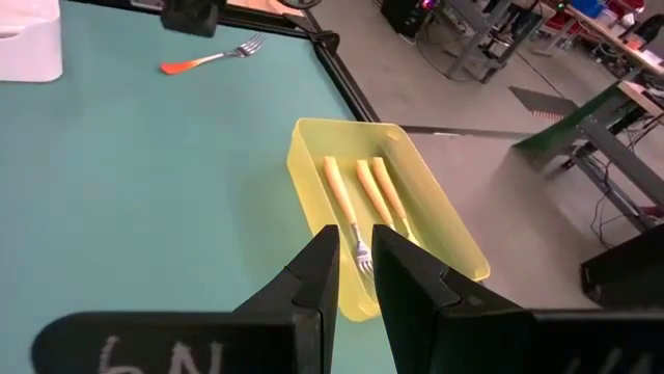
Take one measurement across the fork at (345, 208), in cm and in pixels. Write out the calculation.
Actual size ≈ 17.9 cm
Edge pixels: (328, 157), (370, 279)
Apparent size = √((370 − 328)² + (279 − 157)²) = 129 px
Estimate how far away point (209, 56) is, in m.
0.544
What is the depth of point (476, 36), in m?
2.933
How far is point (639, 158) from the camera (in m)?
2.155
